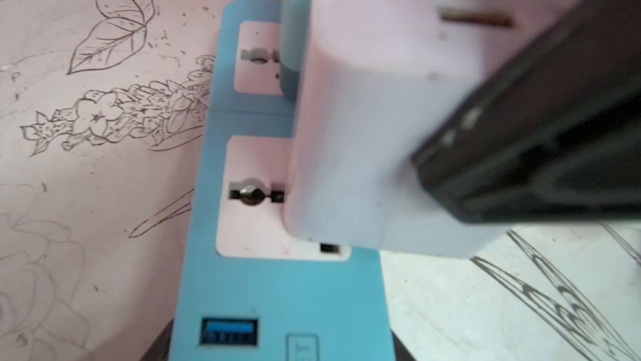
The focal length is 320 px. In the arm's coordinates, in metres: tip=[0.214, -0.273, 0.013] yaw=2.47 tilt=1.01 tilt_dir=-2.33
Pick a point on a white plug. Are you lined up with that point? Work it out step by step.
White plug: pixel (381, 113)
Going straight down, the gripper lands at: (280, 338)
Error right in the picture ≈ 0.006 m
Error up in the picture ≈ 0.024 m
Picture right, in the arm's axes = (cos(yaw), sin(yaw)) = (cos(2.47), sin(2.47)) = (-0.783, 0.622)
Picture up, in the arm's axes = (-sin(yaw), cos(yaw)) = (-0.622, -0.783)
Move = error right * picture right + error up * picture up = 0.006 * (-0.783, 0.622) + 0.024 * (-0.622, -0.783) = (-0.020, -0.015) m
Goal = tip + move = (0.214, -0.273) + (-0.020, -0.015) = (0.194, -0.288) m
Length of the move = sqrt((-0.020)^2 + (-0.015)^2) = 0.025 m
Lined up (within 0.02 m)? 0.025 >= 0.02, so no
